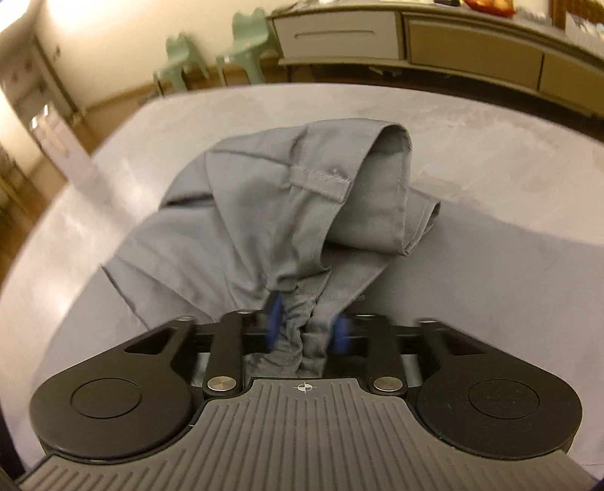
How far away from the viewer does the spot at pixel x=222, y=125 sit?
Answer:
Approximately 34.3 centimetres
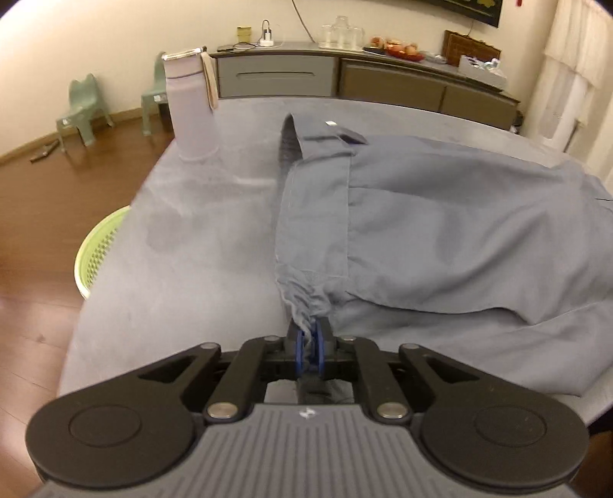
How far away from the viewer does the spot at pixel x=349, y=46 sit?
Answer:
Approximately 120.2 centimetres
